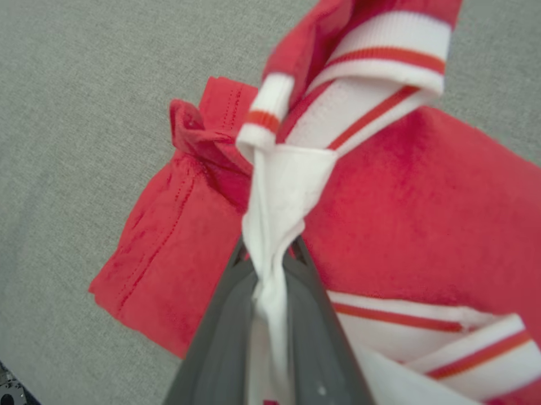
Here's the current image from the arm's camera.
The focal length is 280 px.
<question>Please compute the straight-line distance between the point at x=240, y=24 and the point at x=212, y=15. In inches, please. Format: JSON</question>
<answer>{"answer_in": 0.9}</answer>
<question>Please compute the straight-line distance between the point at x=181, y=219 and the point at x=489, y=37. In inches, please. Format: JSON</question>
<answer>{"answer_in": 8.3}</answer>
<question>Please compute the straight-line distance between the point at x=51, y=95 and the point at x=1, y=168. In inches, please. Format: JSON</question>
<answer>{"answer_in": 2.6}</answer>
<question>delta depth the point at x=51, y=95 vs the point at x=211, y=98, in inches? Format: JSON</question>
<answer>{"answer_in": 1.2}</answer>
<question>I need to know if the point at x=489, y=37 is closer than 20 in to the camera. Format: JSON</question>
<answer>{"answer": true}</answer>
